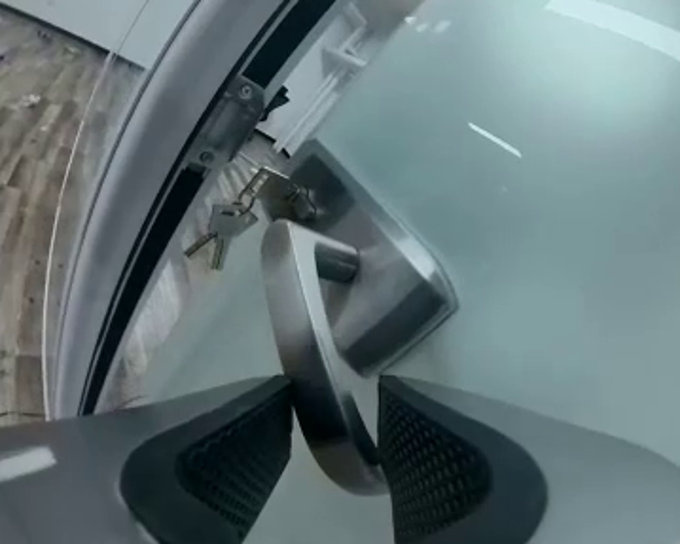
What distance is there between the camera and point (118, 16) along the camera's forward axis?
6.004 feet

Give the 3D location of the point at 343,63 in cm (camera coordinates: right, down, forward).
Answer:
(5.3, -329.0, 383.9)

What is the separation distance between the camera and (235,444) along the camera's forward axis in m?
0.072

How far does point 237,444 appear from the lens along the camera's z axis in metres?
0.073

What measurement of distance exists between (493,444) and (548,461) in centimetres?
1.4

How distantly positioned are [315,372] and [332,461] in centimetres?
3.7

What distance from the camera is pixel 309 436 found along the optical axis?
0.105 meters

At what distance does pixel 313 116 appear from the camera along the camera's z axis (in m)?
4.439

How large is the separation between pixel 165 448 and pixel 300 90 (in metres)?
5.182

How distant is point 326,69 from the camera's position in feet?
13.454

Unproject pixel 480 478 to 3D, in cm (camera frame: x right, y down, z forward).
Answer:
(3.1, 4.8, 5.4)

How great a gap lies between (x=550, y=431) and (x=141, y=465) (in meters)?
0.098

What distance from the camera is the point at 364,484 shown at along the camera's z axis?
0.098m

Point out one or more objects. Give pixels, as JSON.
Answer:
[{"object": "lock plate", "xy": [389, 283]}]

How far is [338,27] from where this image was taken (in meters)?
3.640
